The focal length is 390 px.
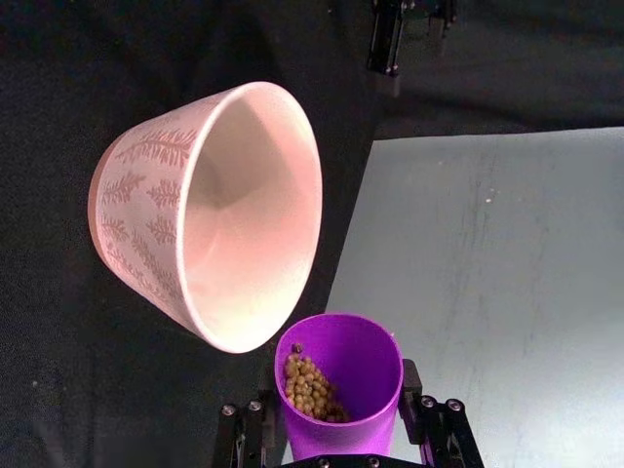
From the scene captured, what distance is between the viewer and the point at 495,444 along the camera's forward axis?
62.2 centimetres

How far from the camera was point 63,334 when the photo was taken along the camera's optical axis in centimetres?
18.3

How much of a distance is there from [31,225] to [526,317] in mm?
744

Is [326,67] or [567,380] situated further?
[567,380]

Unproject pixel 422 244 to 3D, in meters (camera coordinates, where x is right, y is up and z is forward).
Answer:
(0.233, -0.020, 0.803)

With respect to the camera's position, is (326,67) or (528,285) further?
(528,285)

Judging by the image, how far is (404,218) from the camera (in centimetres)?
84.2

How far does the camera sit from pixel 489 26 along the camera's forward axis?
28.55 inches

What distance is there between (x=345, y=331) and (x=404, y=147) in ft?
2.699

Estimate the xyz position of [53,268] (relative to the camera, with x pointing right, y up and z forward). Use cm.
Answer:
(-11.7, -1.5, 17.3)

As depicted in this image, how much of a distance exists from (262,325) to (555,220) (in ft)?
2.392

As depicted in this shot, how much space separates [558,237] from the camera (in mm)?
725

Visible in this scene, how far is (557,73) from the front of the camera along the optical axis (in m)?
0.733

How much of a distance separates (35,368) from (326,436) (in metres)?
0.136

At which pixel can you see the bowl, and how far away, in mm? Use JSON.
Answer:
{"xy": [315, 196], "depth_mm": 251}

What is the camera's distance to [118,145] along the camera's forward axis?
0.183 m

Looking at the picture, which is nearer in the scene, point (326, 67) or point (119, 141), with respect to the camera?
point (119, 141)

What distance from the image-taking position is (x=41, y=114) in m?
0.157

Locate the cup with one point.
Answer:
(338, 381)
